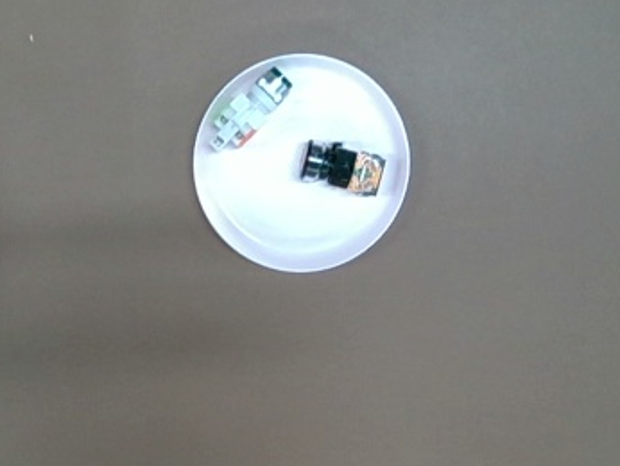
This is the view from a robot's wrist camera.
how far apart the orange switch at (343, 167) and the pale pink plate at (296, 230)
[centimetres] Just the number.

7

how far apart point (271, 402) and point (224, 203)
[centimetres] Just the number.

19

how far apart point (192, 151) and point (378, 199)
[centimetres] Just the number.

17

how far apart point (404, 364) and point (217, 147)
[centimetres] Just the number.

26

